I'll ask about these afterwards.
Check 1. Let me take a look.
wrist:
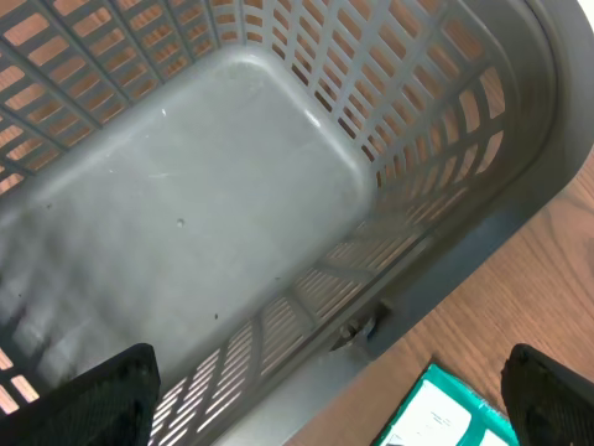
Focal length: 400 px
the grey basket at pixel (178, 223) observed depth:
41.3 cm
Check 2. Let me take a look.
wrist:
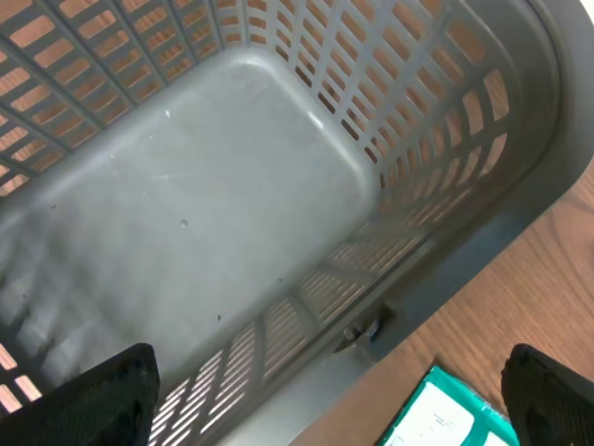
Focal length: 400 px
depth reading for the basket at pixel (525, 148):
19.3 cm
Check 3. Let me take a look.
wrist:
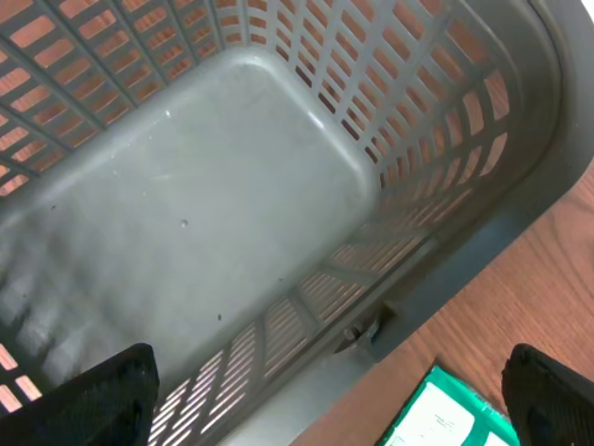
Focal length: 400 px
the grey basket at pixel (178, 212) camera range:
40.9 cm
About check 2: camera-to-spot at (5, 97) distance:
30.8 cm
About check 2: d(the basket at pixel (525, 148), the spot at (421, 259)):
8.6 cm
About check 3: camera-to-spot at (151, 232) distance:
40.5 cm
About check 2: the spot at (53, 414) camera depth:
6.5 cm
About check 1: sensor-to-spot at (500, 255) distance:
43.5 cm
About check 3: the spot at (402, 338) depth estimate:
14.7 cm
